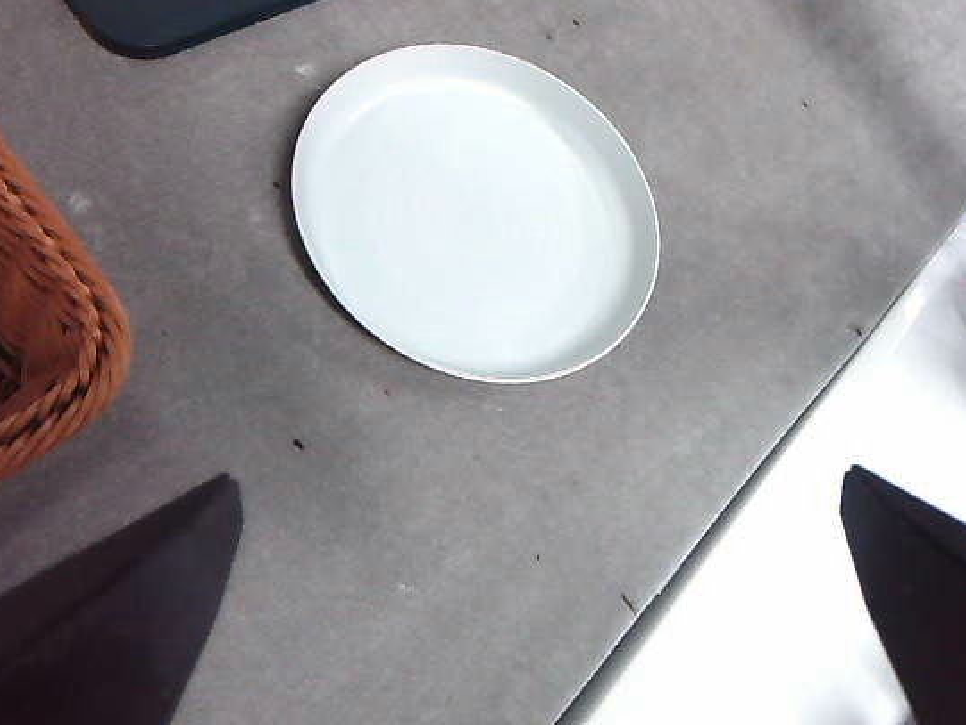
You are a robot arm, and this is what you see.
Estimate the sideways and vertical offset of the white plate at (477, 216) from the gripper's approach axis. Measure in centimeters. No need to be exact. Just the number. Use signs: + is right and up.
[-3, -3]

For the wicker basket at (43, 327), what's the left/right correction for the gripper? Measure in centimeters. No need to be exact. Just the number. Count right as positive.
-17

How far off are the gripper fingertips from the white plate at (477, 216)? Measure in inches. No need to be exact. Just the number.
12

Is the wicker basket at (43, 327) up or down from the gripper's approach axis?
down

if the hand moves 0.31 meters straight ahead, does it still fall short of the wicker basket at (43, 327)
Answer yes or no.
no

